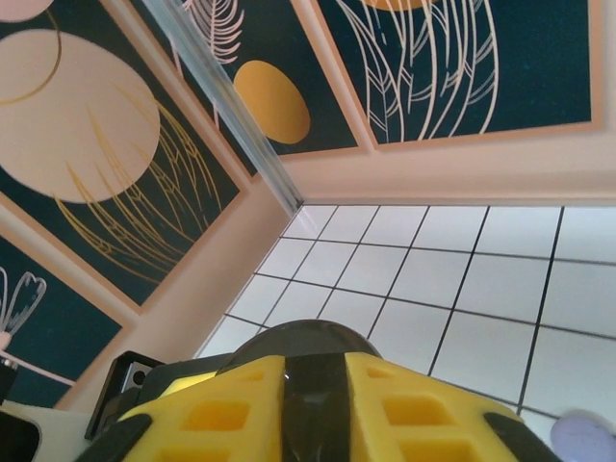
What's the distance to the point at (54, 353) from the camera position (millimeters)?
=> That's 575 mm.
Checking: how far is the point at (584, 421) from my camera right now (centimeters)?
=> The point at (584, 421) sits about 34 cm away.
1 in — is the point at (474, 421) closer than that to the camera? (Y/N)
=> N
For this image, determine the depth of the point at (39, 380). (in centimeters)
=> It's about 56 cm away.
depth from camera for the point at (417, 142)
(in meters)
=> Approximately 0.63 m.
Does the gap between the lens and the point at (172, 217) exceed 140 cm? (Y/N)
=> N
